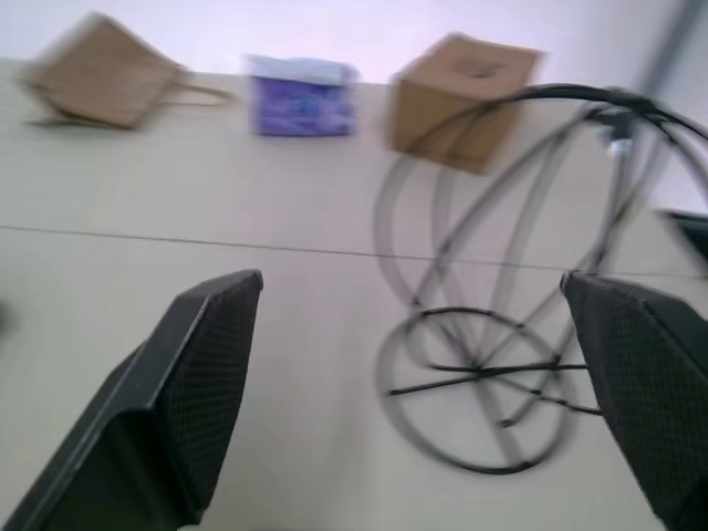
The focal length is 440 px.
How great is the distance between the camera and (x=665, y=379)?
67 millimetres

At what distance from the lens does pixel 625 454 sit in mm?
78

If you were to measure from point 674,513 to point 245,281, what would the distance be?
8.3 cm

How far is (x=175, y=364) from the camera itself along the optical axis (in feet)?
0.202

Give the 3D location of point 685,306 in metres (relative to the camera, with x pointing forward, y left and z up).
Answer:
(0.072, -0.056, -0.007)

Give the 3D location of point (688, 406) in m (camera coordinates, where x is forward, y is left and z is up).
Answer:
(0.063, -0.050, -0.021)

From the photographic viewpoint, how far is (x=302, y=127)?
523mm

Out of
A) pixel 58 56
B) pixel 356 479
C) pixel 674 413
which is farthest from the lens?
pixel 58 56

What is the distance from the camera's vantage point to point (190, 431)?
6.4 cm

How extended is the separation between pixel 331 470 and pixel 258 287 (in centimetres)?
18.9

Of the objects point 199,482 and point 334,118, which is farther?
point 334,118

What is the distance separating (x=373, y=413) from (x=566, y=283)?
20.2 cm

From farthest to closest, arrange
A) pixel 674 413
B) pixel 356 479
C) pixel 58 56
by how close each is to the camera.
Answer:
pixel 58 56 > pixel 356 479 > pixel 674 413

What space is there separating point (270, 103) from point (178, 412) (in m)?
0.506

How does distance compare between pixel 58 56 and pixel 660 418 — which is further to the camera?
pixel 58 56

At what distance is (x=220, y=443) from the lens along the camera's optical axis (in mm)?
75

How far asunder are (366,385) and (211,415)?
0.235 meters

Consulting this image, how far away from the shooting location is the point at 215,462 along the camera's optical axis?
0.073 m

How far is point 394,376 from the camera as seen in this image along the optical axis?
0.303m

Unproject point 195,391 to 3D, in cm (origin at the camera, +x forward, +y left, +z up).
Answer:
(6.6, 2.3, -1.9)

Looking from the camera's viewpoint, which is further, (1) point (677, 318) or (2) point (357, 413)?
(2) point (357, 413)

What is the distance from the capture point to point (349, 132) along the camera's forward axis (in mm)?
552
